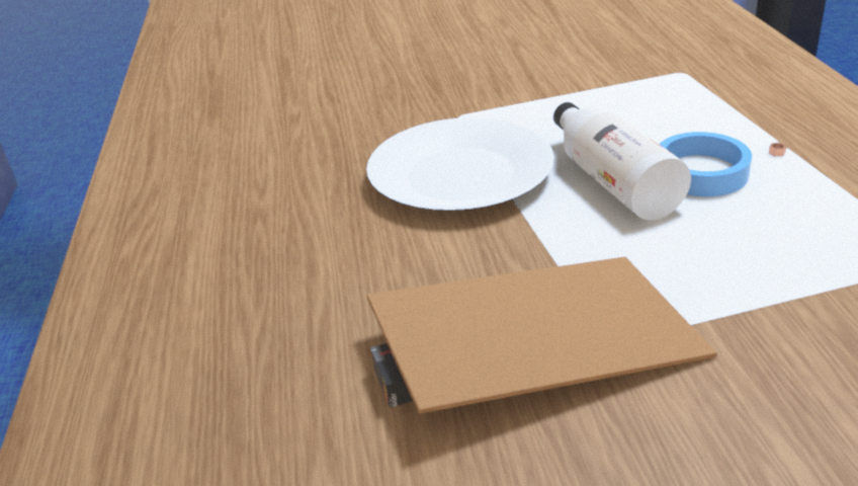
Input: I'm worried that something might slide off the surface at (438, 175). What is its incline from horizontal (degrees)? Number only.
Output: 0
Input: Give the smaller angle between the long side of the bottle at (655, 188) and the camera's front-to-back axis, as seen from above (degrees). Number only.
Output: 18
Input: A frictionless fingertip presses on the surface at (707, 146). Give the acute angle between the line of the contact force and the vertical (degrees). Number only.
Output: 90
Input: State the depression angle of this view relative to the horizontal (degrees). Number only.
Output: 34
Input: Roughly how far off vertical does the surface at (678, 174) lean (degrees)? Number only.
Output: 0
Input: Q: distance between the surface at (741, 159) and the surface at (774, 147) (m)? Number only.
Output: 0.066
